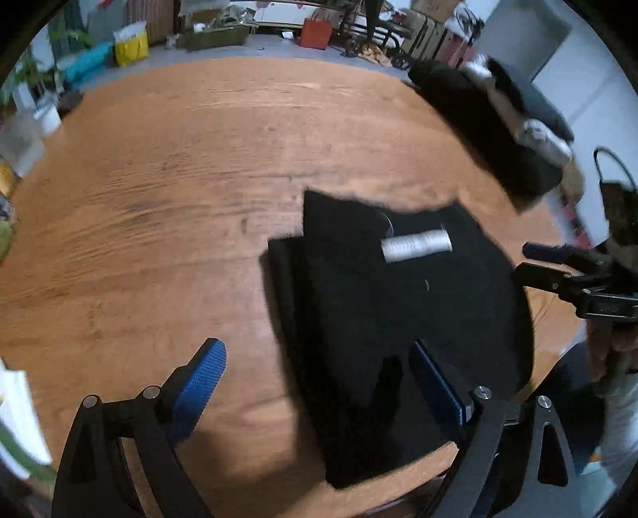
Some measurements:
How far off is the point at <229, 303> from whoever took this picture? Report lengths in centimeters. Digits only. 18.5
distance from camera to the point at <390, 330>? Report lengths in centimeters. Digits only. 15.3
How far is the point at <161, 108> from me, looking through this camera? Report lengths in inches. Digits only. 9.7
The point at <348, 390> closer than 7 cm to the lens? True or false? False.
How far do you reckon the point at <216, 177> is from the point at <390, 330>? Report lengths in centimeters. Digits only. 21.4
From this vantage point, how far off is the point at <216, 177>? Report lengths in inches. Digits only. 8.8
